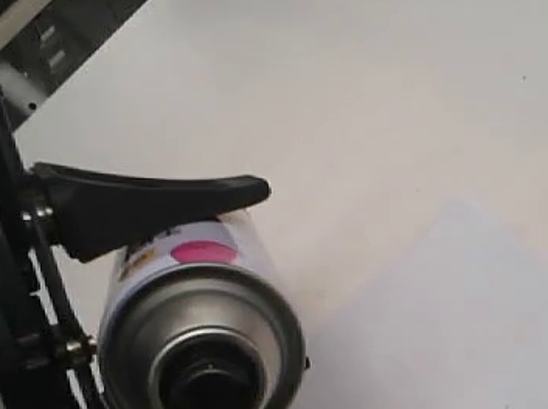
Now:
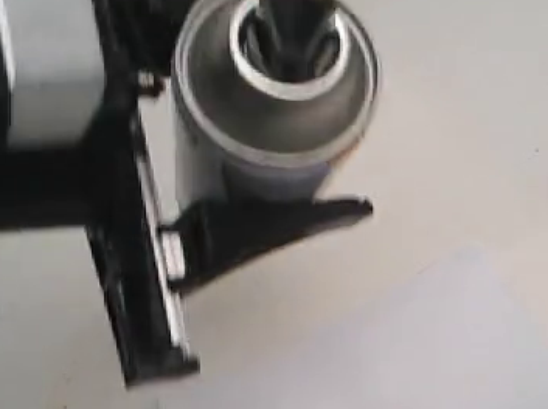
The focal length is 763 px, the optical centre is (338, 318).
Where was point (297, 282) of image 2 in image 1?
[287, 287]
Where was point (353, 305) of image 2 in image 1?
[343, 296]
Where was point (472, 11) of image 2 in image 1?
out of view
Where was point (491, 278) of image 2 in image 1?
[482, 226]
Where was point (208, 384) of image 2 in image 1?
out of view
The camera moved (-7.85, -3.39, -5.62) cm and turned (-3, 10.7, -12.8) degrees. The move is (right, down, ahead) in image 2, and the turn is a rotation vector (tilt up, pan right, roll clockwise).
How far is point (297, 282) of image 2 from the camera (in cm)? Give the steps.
In image 1: (287, 287)
Lens distortion: small
Corrected for the turn = (287, 287) rotated by (3, -10.7, 12.8) degrees = (154, 218)
Parallax in x = 154 − 297 = -143 px
Pixels from centre = 154 − 338 = -184 px
Depth = (focal length × move right − pixels from centre × move ahead) ÷ parallax = (763 × (-7.85) − (-184) × (-5.62)) ÷ (-143) = (-5989.55 − 1034.08) ÷ (-143) = -7023.63 ÷ (-143) = 49.1 cm
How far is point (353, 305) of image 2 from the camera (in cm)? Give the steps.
In image 1: (343, 296)
Lens distortion: small
Corrected for the turn = (343, 296) rotated by (3, -10.7, 12.8) degrees = (209, 241)
Parallax in x = 209 − 353 = -144 px
Pixels from centre = 209 − 338 = -129 px
Depth = (focal length × move right − pixels from centre × move ahead) ÷ parallax = (763 × (-7.85) − (-129) × (-5.62)) ÷ (-144) = (-5989.55 − 724.98) ÷ (-144) = -6714.53 ÷ (-144) = 46.6 cm
